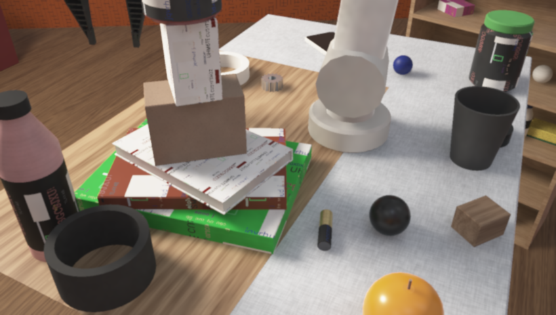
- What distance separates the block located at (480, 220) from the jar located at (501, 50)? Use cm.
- 36.5 cm
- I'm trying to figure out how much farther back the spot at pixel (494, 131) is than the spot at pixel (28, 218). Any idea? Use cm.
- 11.9 cm
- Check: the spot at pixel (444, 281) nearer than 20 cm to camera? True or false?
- false
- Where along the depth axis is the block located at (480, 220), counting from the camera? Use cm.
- 50.3 cm
